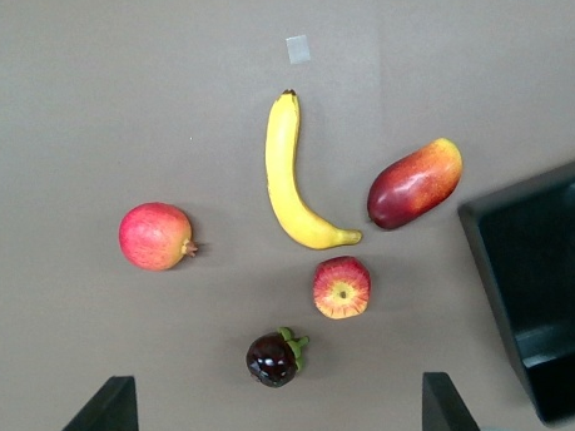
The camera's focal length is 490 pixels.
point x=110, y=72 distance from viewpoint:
23in
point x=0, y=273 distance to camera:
25in
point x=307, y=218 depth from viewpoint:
22in
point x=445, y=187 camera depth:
20in
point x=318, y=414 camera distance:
24in
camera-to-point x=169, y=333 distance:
24in
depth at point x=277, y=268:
23in
